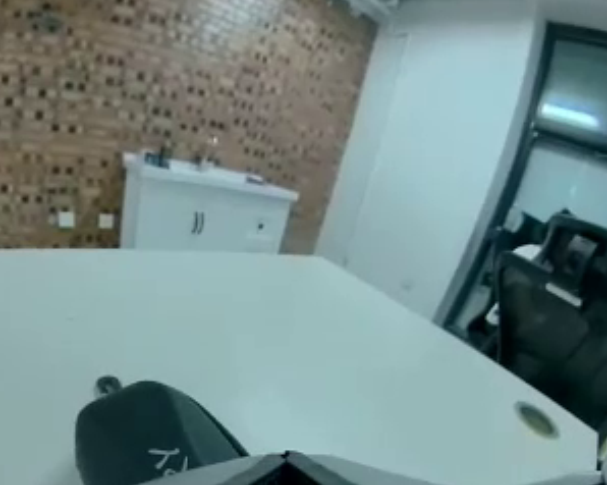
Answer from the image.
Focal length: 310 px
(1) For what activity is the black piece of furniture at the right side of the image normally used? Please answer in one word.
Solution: Sitting
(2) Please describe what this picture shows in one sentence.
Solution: The picture shows a tilted view across a white table with a dark object bearing white lettering in the foreground, while a white cabinet against a brick-patterned wall and a black office chair appear beyond it.
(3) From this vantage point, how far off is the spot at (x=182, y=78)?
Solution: 176.0cm.
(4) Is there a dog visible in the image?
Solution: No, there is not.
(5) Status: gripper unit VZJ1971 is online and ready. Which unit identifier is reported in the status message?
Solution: VZJ1971
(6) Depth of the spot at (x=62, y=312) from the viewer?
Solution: 24.3cm.
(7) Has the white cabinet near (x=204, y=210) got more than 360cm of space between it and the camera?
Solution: Nope.
